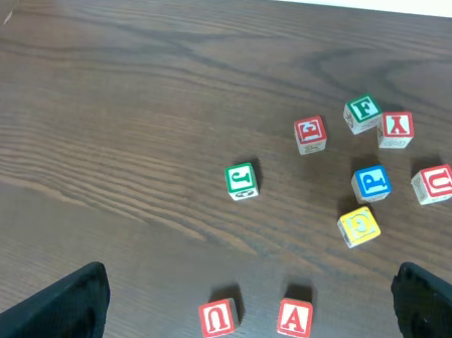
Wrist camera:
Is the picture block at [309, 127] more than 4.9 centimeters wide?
No
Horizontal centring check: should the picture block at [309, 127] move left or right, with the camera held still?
Left
